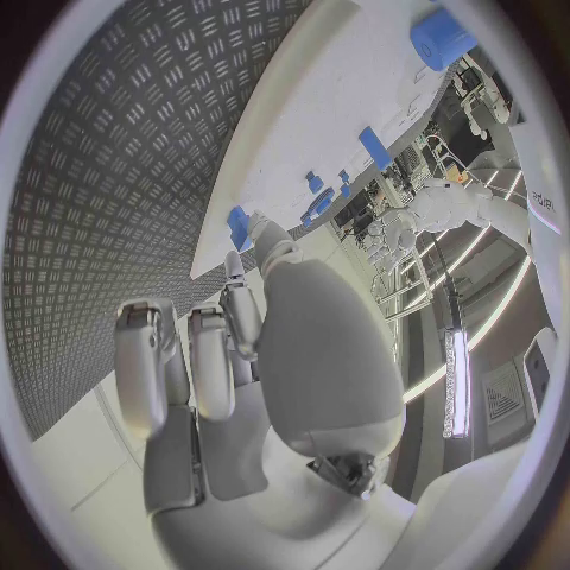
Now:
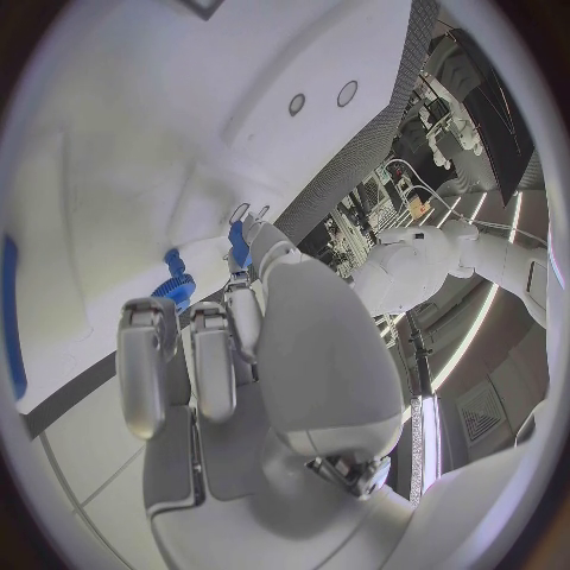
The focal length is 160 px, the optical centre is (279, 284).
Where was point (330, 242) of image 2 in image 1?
[370, 203]
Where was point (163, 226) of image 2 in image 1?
[353, 156]
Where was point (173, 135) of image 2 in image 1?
[377, 128]
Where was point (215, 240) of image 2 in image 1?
[350, 172]
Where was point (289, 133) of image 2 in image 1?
[393, 130]
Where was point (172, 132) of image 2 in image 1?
[378, 127]
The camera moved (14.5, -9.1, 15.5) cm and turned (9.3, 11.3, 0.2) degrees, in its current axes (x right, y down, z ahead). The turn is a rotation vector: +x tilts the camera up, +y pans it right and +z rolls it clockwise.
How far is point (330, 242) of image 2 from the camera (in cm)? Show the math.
Same point in image 1: (370, 203)
Lens distortion: too large to triangulate
Depth by eye ≈ 178.2 cm
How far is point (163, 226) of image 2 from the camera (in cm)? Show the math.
Same point in image 1: (353, 156)
Lens distortion: too large to triangulate
Depth by eye ≈ 8.7 cm
